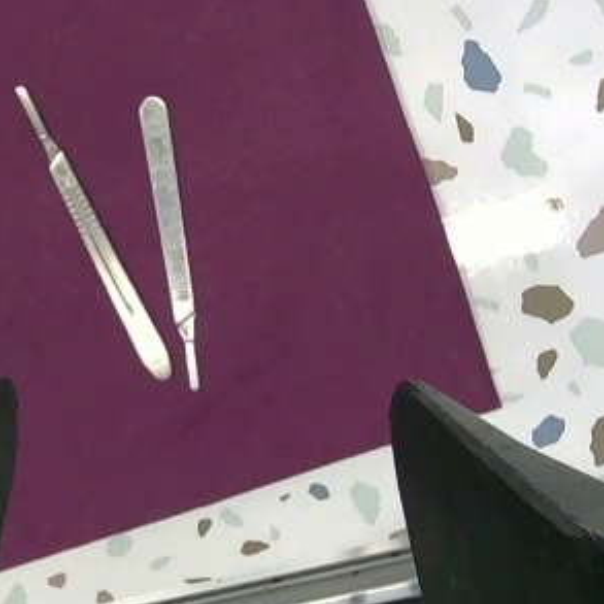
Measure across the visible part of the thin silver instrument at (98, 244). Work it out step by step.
True size ≈ 13.6 cm
Edges: (19, 86), (165, 377)
Apparent size = √((165 − 19)² + (377 − 86)²) = 326 px
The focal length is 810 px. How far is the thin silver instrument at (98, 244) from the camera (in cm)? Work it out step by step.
Depth = focal length × true size ÷ apparent size = 810 × 13.6 ÷ 326 = 33.8 cm
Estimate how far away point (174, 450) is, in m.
0.365
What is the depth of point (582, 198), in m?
0.322
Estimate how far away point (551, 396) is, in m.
0.345
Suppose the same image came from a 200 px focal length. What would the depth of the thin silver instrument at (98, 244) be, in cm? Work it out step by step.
Depth = focal length × true size ÷ apparent size = 200 × 13.6 ÷ 326 = 8.3 cm
